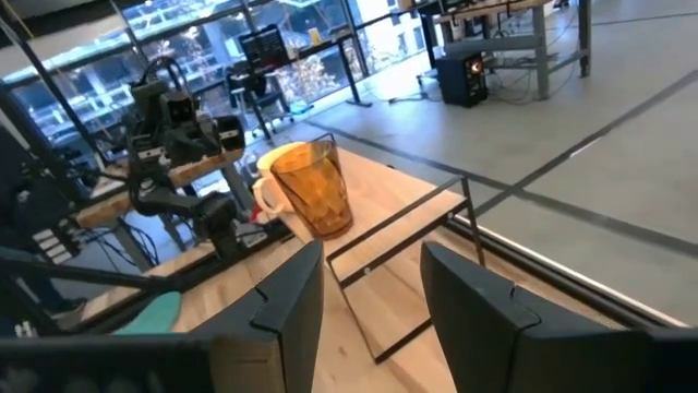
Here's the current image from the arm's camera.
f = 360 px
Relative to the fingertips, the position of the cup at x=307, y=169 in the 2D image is higher.
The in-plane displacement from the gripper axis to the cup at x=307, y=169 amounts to 60 mm to the left and 66 mm down.
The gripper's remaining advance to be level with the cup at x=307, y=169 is 315 mm.
